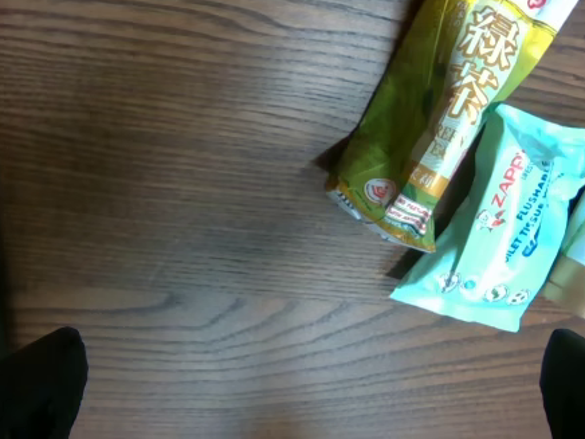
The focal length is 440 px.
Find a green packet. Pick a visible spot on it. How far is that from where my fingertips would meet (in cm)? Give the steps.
Where the fingertips would meet: at (302, 353), depth ≈ 9.5 cm
Green packet: at (475, 282), depth ≈ 23.0 cm
Forward = object depth − fingertip depth = 23.0 − 9.5 = 13.5 cm
Right of the fingertips ≈ 9.0 cm
Down from the fingertips ≈ 1.0 cm
Distance = √(forward² + right² + down²) = √(13.5² + 9.0² + 1.0²) = 16.3 cm
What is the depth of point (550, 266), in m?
0.239
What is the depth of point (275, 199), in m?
0.236
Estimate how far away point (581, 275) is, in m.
0.226
